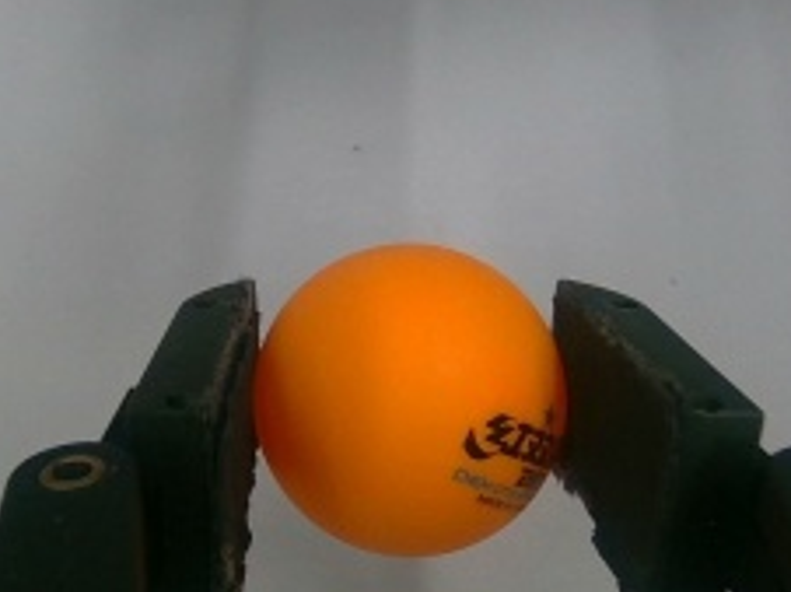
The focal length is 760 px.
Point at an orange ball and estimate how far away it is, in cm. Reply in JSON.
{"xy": [404, 397], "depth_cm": 7.3}
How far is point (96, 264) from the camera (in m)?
0.179
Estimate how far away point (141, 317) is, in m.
0.175
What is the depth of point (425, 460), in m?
0.072
